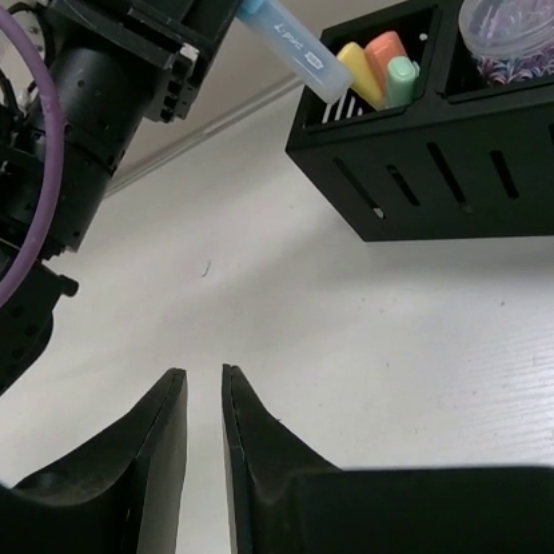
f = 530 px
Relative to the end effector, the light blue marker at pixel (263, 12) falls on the right.
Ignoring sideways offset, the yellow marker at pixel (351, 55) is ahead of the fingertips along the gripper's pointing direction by 280 millimetres.
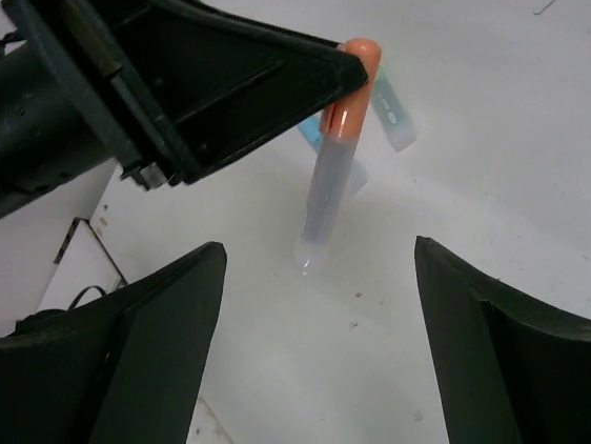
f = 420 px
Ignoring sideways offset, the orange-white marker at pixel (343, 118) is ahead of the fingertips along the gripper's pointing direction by 62 millimetres.
